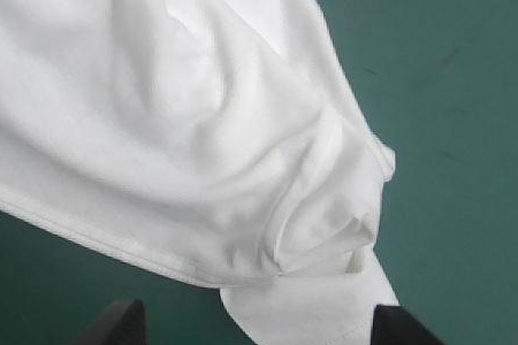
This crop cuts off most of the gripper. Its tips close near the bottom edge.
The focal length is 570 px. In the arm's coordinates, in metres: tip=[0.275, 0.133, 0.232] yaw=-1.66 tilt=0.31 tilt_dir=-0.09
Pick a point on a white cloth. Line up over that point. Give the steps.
White cloth: pixel (145, 100)
Spot straight below the gripper: (251, 249)
Offset right in the picture: about -0.049 m
Offset up in the picture: about 0.067 m
Picture right, in the arm's axes = (cos(yaw), sin(yaw)) = (cos(-1.66), sin(-1.66)) = (-0.089, -0.996)
Picture up, in the arm's axes = (-sin(yaw), cos(yaw)) = (0.996, -0.089)
Move = offset right * picture right + offset up * picture up = -0.049 * (-0.089, -0.996) + 0.067 * (0.996, -0.089) = (0.071, 0.043) m
Target = tip + move = (0.275, 0.133) + (0.071, 0.043) = (0.346, 0.176) m
Distance to move = sqrt(0.071^2 + 0.043^2) = 0.083 m
Lined up already (within 0.02 m)? 0.083 >= 0.02, so no
